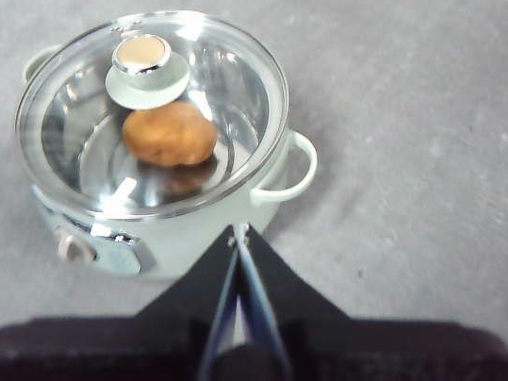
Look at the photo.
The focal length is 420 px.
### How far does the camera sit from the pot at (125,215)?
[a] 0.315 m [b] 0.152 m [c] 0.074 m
[a] 0.315 m

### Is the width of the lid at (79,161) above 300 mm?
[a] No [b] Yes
[a] No

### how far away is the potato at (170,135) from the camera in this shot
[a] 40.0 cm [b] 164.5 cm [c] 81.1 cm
[a] 40.0 cm

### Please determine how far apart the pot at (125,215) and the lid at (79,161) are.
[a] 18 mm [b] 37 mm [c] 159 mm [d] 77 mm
[c] 159 mm

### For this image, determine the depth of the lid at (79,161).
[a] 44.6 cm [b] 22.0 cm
[a] 44.6 cm

